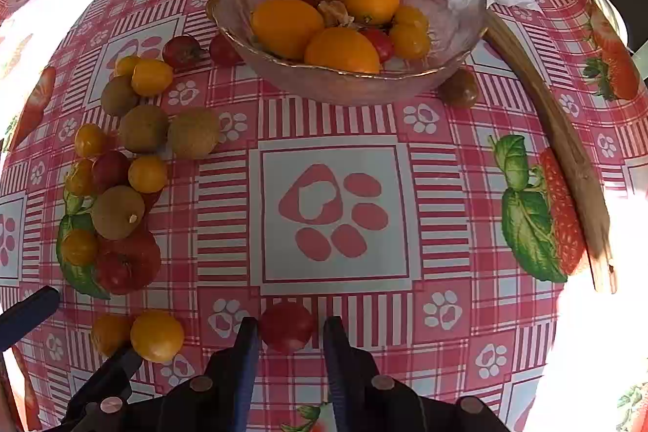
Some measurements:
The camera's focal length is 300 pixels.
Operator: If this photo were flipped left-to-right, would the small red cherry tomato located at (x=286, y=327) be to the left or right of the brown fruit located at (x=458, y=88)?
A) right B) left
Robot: A)
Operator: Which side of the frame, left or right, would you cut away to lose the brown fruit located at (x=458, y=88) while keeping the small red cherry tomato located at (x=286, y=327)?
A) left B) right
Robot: B)
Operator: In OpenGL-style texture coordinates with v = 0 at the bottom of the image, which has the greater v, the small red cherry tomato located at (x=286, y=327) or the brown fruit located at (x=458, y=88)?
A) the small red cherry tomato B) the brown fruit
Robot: B)
